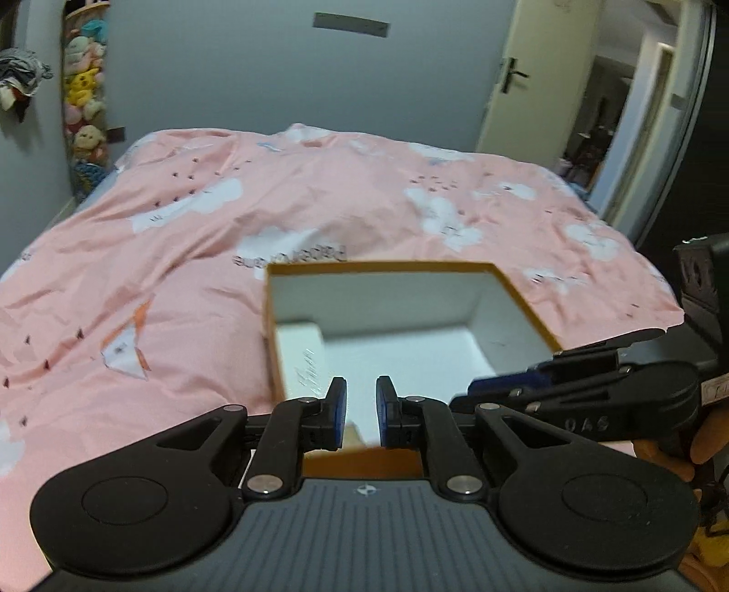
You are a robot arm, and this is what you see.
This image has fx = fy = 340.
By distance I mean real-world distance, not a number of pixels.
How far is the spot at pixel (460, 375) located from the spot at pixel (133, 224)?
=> About 22.4 inches, straight-line.
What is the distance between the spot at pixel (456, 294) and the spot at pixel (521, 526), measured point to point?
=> Looks like 17.0 inches.
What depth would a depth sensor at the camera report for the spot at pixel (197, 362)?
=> It's roughly 11.8 inches from the lens.
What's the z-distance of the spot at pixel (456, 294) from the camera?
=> About 18.4 inches.
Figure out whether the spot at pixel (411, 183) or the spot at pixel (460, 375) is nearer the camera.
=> The spot at pixel (460, 375) is in front.
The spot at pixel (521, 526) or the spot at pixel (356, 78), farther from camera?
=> The spot at pixel (356, 78), I'd say.
